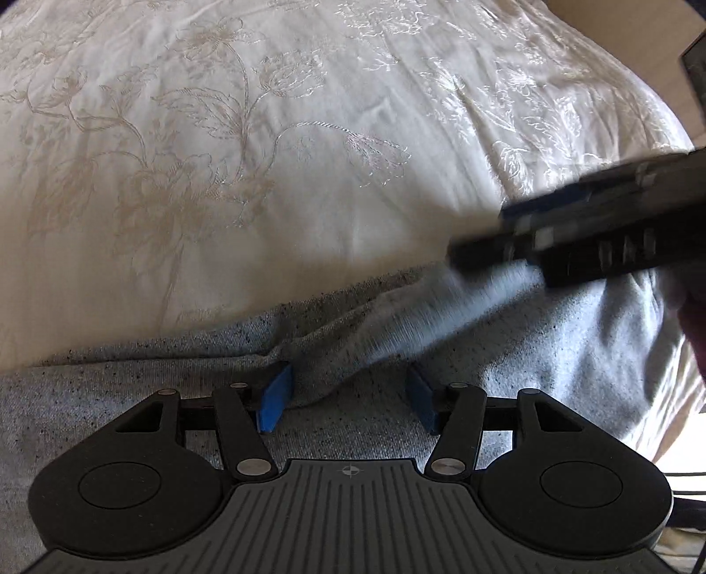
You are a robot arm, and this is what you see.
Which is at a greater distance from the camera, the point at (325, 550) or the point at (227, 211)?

Farther: the point at (227, 211)

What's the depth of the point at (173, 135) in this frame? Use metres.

Around 0.153 metres.

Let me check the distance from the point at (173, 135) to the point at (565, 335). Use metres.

0.255 metres

